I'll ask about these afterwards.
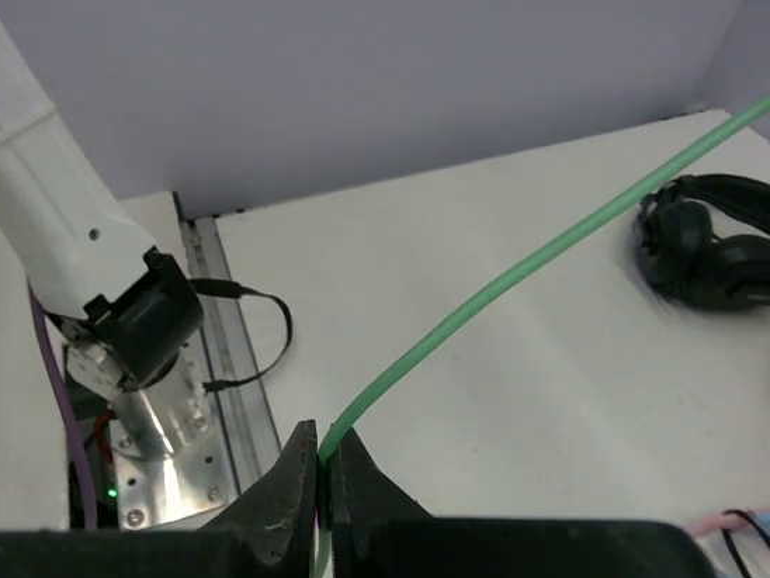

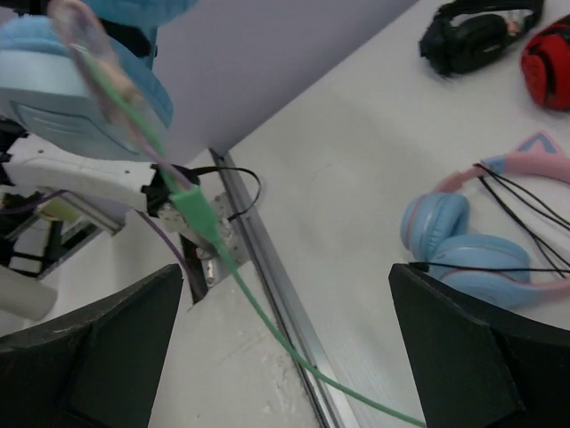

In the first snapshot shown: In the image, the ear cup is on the right.
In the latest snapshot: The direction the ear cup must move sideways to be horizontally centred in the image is left.
